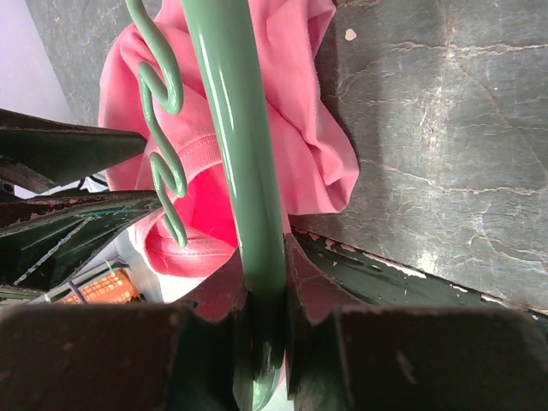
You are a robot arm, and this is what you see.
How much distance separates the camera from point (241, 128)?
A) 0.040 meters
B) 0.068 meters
B
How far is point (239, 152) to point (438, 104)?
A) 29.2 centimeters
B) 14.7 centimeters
B
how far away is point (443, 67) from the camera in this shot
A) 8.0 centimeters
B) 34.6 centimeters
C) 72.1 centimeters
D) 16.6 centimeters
D
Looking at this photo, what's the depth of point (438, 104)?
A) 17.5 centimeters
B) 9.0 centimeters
A
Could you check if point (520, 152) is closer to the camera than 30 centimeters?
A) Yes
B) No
A
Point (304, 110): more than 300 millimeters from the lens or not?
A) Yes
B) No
B
